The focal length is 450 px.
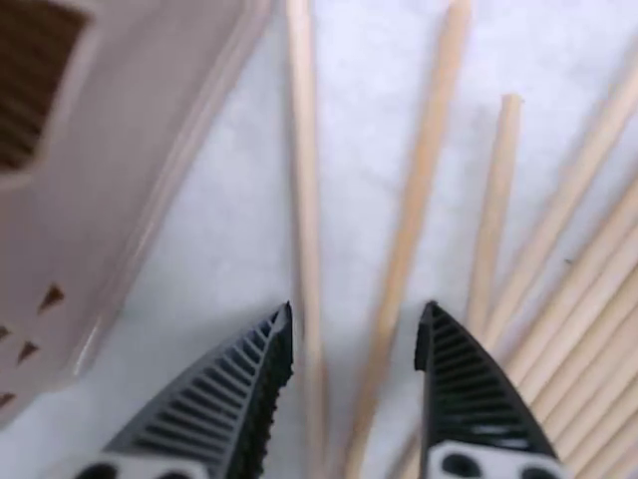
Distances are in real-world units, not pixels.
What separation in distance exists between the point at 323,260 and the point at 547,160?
0.055 metres

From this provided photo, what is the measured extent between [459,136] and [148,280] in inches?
3.33

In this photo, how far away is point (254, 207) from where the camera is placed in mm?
110

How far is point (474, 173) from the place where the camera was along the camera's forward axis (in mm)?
102

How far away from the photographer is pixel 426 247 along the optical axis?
0.360 feet

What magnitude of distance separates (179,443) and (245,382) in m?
0.020

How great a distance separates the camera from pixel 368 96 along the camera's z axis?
9.8 centimetres

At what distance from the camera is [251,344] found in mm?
109

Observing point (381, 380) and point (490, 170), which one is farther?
point (381, 380)

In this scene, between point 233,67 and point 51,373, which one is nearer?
point 233,67

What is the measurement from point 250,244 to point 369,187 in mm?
33

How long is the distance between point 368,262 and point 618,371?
2.81 inches

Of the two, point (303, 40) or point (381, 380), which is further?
point (381, 380)

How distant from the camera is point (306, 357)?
0.124m

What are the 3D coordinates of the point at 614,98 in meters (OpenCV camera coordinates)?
(0.063, -0.028, 0.094)

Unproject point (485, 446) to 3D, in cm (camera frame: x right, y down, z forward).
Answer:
(3.1, 3.7, 7.9)

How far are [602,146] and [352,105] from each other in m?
0.054

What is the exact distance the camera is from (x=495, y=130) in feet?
0.324

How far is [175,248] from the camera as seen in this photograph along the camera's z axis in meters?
0.116

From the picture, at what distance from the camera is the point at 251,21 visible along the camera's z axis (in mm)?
94

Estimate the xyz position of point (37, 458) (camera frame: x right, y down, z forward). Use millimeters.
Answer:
(-87, 72, 145)
